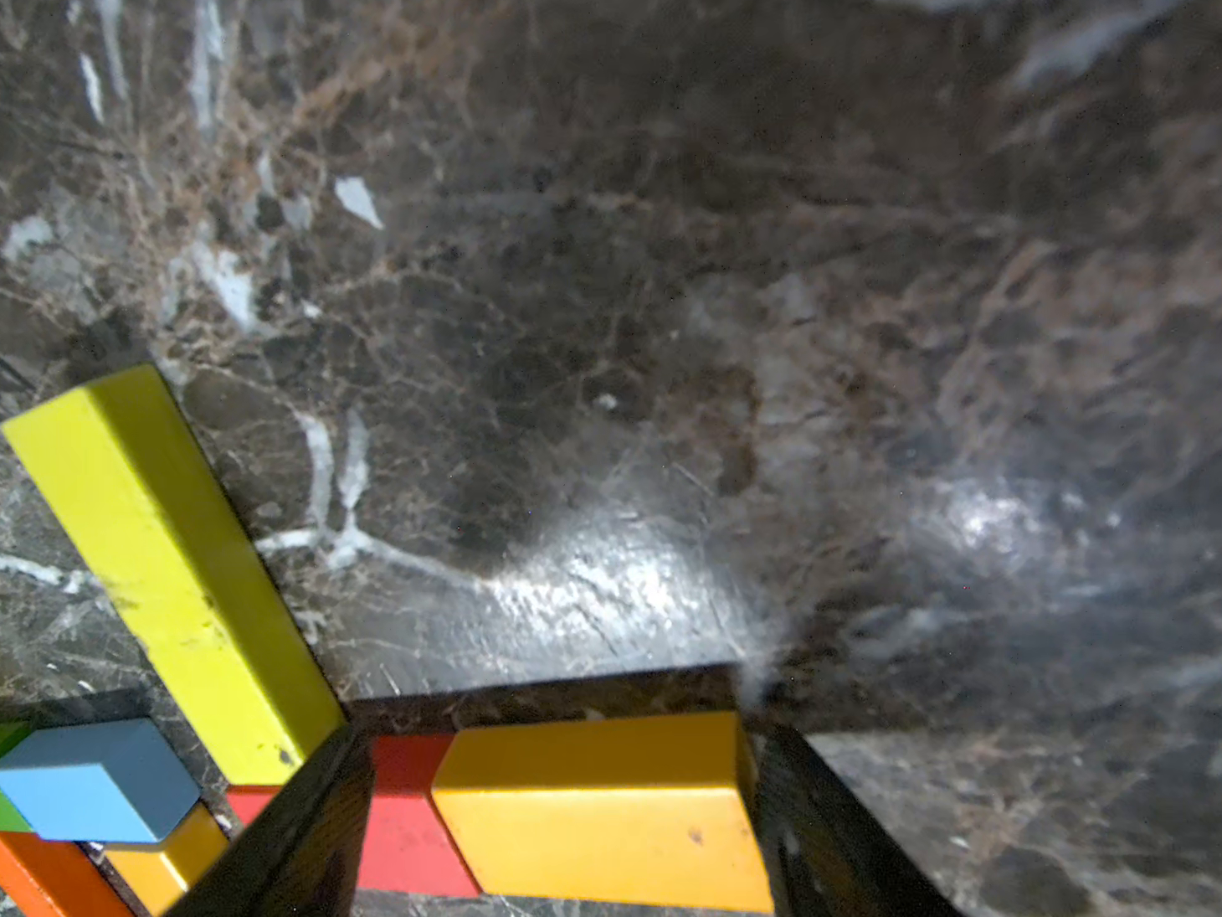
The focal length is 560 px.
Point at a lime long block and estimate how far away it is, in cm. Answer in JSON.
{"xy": [106, 447], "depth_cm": 10.0}
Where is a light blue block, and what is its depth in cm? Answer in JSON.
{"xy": [94, 782], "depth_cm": 15.3}
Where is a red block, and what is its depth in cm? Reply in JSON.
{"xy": [408, 859], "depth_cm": 12.1}
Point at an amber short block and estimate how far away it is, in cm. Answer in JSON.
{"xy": [586, 810], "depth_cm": 9.9}
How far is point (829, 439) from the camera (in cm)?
7.7
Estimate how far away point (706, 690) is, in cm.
9.9
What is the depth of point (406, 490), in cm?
10.2
